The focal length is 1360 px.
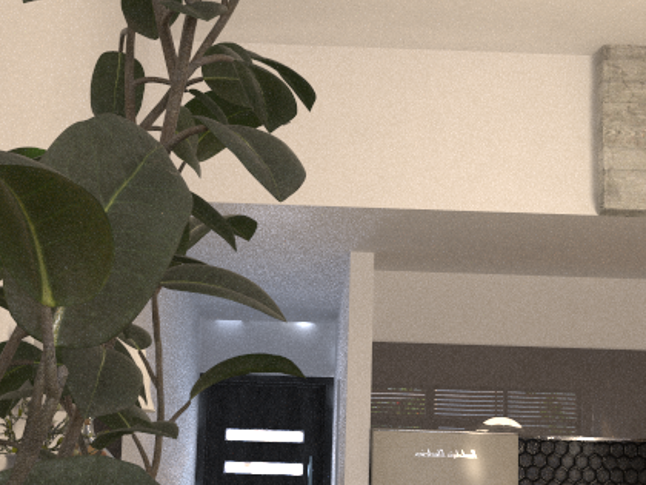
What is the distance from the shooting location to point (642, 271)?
8.30 metres

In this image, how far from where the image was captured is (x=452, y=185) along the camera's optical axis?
6726mm

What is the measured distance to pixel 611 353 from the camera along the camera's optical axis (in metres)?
8.13

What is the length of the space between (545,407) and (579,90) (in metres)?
2.13

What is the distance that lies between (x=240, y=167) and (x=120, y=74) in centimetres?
473

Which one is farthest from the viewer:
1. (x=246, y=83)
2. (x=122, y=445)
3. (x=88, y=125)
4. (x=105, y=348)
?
(x=122, y=445)

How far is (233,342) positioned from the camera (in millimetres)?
11204

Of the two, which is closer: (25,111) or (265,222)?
(25,111)

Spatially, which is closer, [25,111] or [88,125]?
[88,125]

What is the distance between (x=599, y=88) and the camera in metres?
6.76

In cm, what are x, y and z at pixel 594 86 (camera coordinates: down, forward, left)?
(-78, 683, -136)

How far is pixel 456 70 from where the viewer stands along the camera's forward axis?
22.4 feet

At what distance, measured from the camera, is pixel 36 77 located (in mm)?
3975

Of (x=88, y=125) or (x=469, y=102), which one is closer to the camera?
(x=88, y=125)

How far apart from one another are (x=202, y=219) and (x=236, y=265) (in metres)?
6.64

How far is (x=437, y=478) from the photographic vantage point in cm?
761

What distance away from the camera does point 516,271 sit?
844cm

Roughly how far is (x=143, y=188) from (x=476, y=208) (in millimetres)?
5689

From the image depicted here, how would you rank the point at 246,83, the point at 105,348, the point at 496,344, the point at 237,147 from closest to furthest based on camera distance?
1. the point at 237,147
2. the point at 105,348
3. the point at 246,83
4. the point at 496,344

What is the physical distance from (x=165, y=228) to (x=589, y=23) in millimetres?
5607

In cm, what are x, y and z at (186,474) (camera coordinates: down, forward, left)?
(173, 1016, 101)

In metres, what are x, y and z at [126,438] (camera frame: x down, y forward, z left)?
(0.92, 6.43, 0.92)

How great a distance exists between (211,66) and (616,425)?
262 inches
